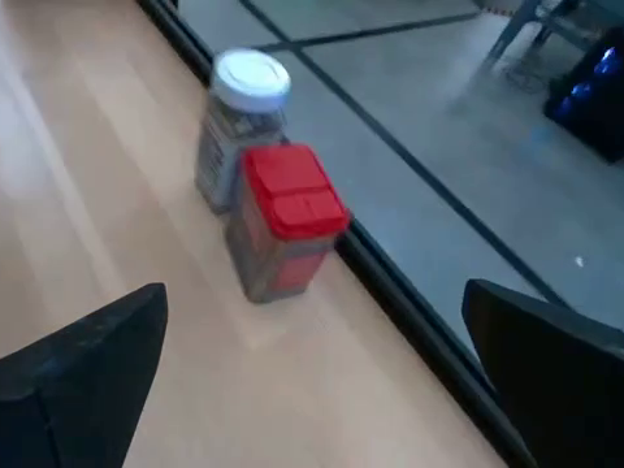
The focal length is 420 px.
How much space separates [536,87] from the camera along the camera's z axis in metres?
2.66

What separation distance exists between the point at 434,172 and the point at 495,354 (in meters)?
1.88

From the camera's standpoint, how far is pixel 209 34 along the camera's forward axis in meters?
1.99

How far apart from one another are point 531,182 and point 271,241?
210.8 centimetres

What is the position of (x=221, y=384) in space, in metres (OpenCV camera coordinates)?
(-0.053, 0.087, 0.243)

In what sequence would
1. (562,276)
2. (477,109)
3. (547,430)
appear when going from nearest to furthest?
(547,430) < (562,276) < (477,109)

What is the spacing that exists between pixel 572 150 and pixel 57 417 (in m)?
2.72

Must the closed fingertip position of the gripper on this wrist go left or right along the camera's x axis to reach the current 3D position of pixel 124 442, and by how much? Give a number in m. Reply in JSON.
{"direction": "left", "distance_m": 0.038}

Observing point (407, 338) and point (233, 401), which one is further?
point (407, 338)

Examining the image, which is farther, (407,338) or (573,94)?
(573,94)

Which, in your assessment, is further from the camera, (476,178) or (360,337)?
(476,178)

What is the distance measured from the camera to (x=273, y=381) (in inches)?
9.98

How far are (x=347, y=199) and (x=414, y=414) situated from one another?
136.5 centimetres

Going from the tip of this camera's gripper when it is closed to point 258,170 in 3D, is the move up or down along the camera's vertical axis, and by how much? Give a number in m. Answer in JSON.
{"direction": "up", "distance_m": 0.054}

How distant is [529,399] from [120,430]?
0.268 ft

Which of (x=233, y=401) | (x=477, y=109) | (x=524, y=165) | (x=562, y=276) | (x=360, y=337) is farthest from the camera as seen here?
(x=477, y=109)

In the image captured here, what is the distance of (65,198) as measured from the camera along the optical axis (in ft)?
0.93

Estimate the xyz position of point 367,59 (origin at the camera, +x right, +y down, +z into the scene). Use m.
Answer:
(0.289, -0.932, 2.297)

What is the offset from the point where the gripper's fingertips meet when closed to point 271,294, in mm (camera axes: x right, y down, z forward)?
(-27, 21, 165)

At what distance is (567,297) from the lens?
166.8cm

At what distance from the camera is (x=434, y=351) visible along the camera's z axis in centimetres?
28.9

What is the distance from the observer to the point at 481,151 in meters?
2.09

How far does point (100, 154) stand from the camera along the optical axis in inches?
12.44

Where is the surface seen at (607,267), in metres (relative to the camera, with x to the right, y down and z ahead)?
(1.203, 0.136, 1.846)

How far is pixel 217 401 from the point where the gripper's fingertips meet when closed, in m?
0.16

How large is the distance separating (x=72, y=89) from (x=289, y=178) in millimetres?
241

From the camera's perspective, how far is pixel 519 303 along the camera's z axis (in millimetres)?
94
